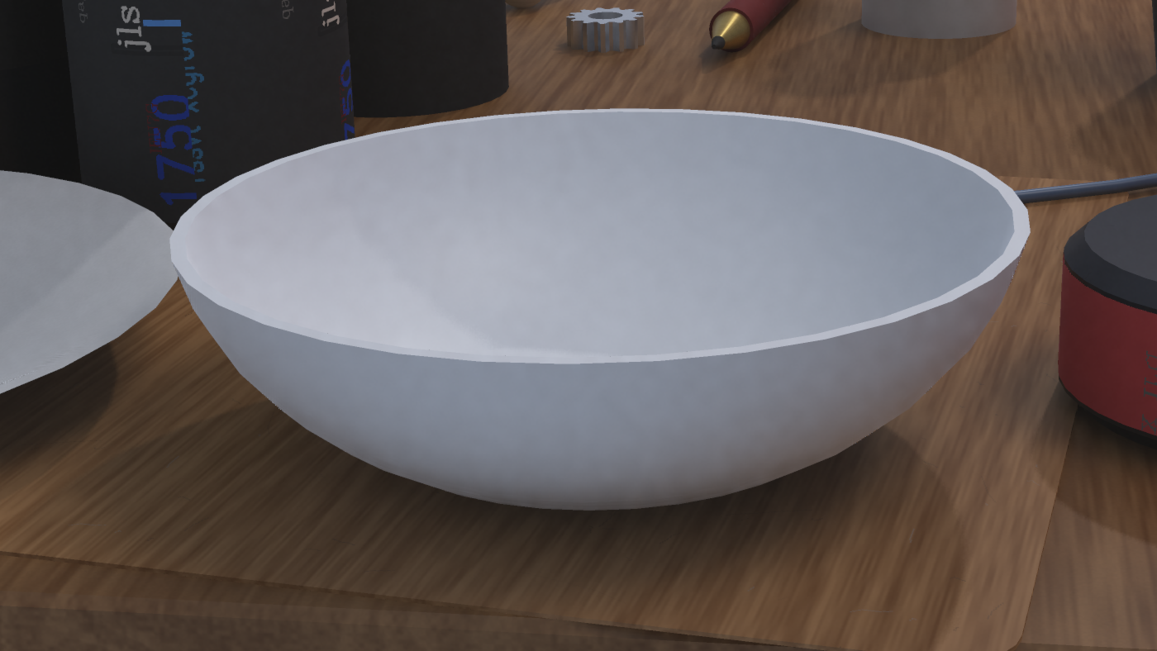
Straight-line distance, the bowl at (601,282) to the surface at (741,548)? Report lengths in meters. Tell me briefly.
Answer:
Looks like 0.118 m.
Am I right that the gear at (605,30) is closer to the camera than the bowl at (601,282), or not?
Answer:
No.
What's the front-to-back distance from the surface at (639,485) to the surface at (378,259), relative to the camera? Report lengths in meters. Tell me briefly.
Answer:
Estimated 0.107 m.
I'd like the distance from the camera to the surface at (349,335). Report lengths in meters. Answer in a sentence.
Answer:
The surface at (349,335) sits about 0.477 m away.
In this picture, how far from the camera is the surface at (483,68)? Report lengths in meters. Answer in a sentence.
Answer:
The surface at (483,68) sits about 0.728 m away.
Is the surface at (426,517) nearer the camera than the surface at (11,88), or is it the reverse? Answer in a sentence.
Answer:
The surface at (426,517) is in front.
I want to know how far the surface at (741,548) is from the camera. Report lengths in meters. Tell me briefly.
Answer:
Around 0.405 m.
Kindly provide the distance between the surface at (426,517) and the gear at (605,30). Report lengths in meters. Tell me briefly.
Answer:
About 0.401 m.
